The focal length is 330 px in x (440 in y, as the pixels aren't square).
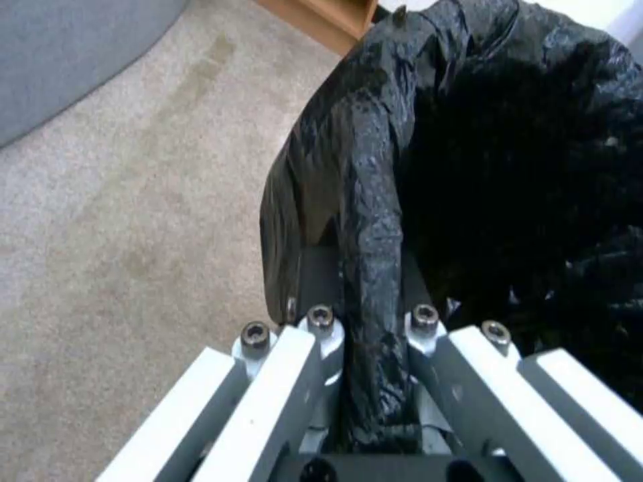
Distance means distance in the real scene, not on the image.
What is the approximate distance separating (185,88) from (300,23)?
0.411m

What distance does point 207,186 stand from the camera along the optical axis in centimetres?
50.3

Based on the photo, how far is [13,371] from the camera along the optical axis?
0.305 metres

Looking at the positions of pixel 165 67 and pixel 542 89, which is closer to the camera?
pixel 542 89

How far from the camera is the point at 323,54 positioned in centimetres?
86.3

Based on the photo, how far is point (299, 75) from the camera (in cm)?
76.8

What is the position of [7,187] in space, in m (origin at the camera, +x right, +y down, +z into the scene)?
(-0.372, -0.047, 0.382)

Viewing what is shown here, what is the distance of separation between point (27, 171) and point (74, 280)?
13.6cm

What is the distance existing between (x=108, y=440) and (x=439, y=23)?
14.66 inches

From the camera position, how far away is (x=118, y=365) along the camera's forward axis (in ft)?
1.121

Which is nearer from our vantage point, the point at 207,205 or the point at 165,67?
the point at 207,205

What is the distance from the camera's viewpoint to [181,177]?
49.1 centimetres

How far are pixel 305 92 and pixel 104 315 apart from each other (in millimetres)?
542

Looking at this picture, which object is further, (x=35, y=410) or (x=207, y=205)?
(x=207, y=205)

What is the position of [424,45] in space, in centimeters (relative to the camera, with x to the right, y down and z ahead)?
(4.1, -5.9, 13.0)

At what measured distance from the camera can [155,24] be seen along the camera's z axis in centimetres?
59.2

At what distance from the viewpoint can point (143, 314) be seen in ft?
1.235

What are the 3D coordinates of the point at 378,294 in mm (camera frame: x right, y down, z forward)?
(16, 11, 92)

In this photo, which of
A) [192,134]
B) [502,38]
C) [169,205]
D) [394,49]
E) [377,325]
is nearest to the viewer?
[377,325]

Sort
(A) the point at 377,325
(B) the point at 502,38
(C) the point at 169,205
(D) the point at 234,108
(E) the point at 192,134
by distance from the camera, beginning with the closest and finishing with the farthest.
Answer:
(A) the point at 377,325, (B) the point at 502,38, (C) the point at 169,205, (E) the point at 192,134, (D) the point at 234,108

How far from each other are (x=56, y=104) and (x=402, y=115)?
1.717 feet

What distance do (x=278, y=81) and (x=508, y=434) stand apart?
2.401 ft

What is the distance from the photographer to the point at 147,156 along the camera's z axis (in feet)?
1.593
